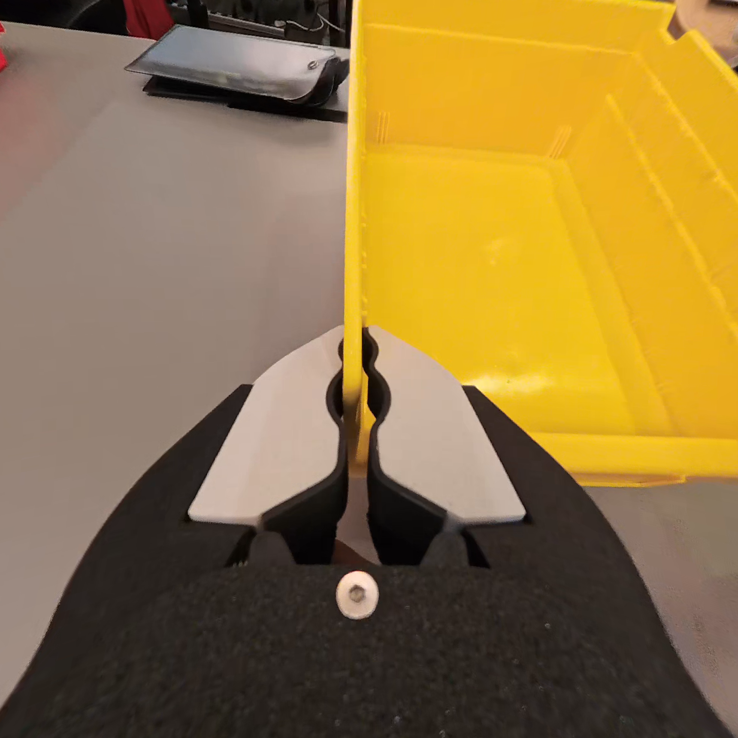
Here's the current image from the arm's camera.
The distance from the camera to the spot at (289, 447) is 7.7 cm.
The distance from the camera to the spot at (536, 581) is 5.6 cm.
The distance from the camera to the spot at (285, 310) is 25.5 cm.
